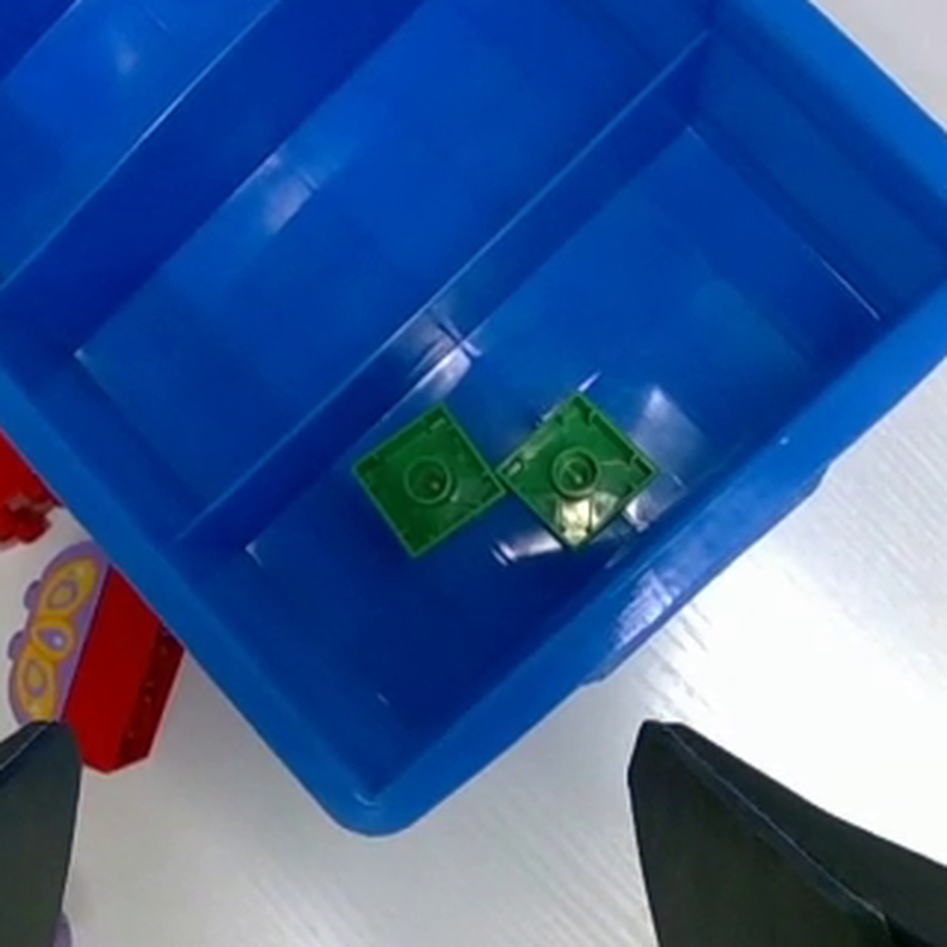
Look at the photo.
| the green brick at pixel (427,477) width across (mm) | 31 |
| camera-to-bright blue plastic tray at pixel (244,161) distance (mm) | 343 |
